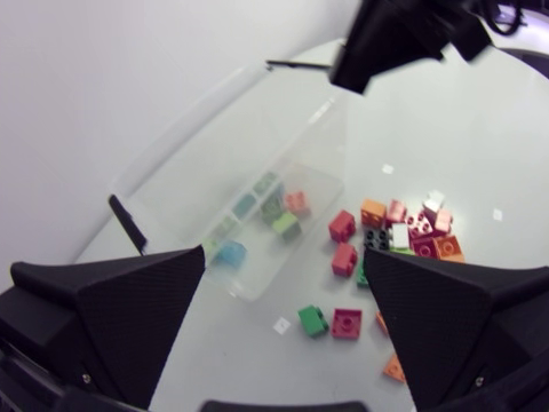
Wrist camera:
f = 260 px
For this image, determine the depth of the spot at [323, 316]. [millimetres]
275 millimetres
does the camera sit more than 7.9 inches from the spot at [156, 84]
yep
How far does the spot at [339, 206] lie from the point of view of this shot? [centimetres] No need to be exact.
37 centimetres
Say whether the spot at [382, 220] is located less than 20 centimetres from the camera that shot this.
nope
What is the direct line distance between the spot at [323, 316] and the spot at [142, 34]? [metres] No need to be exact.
0.61 metres
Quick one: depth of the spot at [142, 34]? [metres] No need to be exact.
0.41 metres
